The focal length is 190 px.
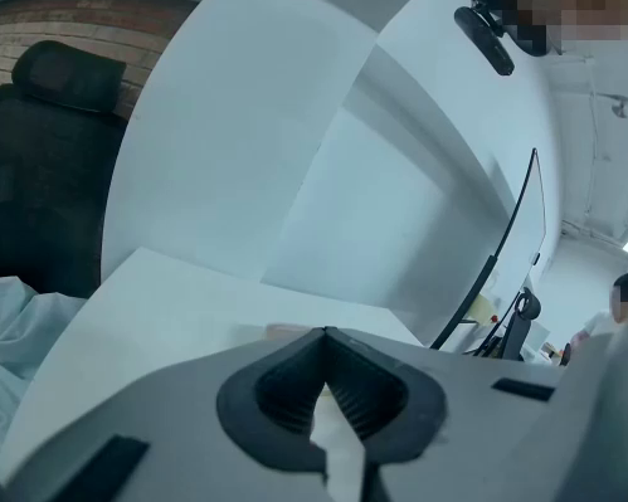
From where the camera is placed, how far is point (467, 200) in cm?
86.1

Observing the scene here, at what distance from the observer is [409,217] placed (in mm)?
768

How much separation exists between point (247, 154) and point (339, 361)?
1.277 feet

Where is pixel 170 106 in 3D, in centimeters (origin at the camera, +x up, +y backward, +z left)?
(27.7, -25.9, 28.4)

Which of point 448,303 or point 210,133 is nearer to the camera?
point 210,133

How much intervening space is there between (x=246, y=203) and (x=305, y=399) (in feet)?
1.235

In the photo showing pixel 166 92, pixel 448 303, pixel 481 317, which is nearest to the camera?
pixel 166 92

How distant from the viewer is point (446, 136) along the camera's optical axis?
1.880 feet

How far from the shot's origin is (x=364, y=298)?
876mm

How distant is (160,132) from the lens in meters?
0.274

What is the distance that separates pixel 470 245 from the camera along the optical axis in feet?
3.370

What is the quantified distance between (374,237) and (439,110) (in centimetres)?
52.5

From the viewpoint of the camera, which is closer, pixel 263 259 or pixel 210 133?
pixel 210 133

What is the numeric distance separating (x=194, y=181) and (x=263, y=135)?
171 mm

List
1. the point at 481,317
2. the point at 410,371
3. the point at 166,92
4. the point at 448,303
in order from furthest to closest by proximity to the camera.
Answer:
the point at 448,303 > the point at 481,317 > the point at 166,92 > the point at 410,371

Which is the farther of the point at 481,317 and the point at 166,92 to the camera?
the point at 481,317

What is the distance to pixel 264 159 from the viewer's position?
36.1cm

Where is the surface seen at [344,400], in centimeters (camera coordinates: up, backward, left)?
(-8.4, -9.1, -1.6)

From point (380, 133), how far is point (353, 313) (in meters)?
0.617

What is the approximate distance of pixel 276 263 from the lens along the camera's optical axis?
0.662 metres

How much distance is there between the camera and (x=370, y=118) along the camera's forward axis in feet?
1.802

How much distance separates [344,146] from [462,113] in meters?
0.468

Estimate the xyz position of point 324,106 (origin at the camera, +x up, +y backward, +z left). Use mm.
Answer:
(314, -346, -20)
